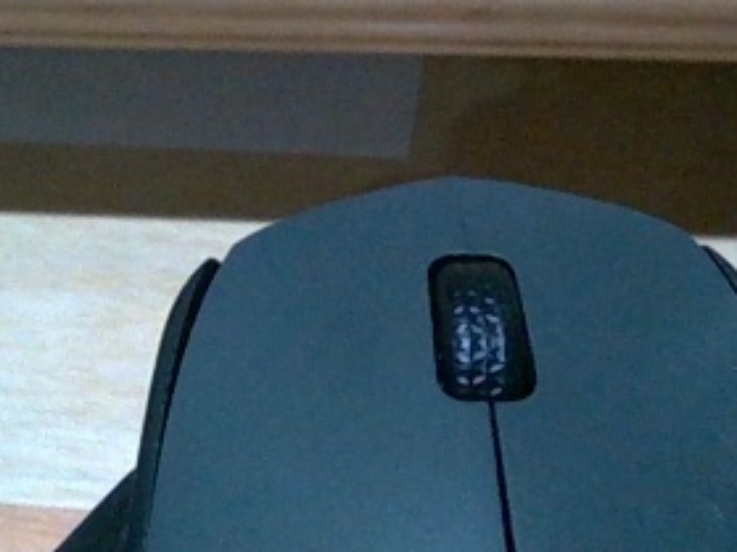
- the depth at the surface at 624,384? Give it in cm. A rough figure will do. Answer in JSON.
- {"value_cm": 9}
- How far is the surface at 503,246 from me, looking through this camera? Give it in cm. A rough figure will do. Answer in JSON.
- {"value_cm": 10}
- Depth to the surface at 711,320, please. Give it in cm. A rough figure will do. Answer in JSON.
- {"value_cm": 9}
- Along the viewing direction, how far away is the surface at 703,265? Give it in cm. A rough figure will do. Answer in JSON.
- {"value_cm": 10}
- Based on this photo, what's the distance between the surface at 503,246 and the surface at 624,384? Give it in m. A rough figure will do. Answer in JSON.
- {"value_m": 0.02}
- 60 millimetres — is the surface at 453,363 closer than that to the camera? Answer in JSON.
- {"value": false}
